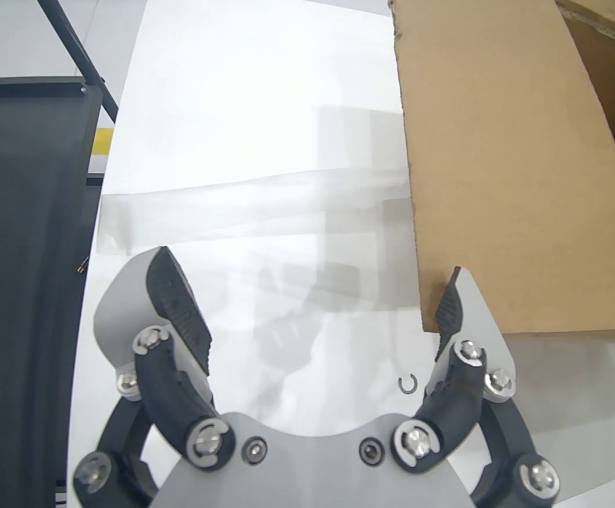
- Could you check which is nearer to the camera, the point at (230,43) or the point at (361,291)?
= point at (361,291)
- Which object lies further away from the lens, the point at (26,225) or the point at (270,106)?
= point at (26,225)
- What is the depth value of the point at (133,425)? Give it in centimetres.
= 7.4
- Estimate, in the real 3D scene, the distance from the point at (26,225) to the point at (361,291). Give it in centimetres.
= 51.0
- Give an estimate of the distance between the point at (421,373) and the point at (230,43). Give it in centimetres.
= 40.8
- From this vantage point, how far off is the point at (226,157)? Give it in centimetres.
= 27.7
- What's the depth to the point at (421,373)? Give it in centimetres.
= 24.9
